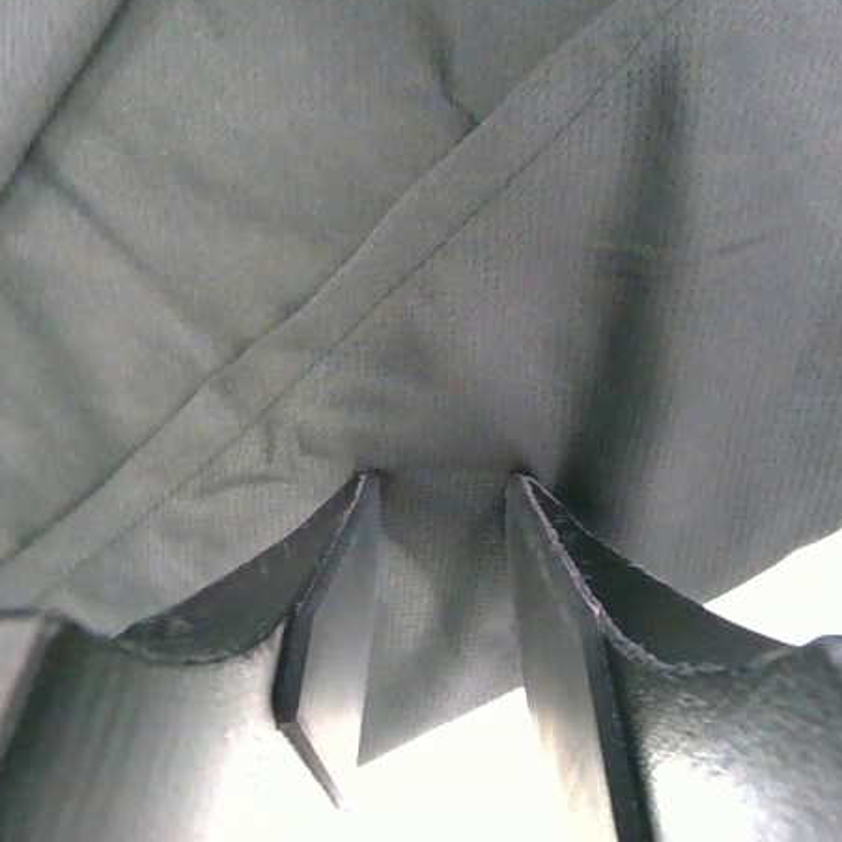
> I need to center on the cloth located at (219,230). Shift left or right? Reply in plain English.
I'd say left.
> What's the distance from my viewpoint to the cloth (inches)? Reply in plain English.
Around 5.0 inches.
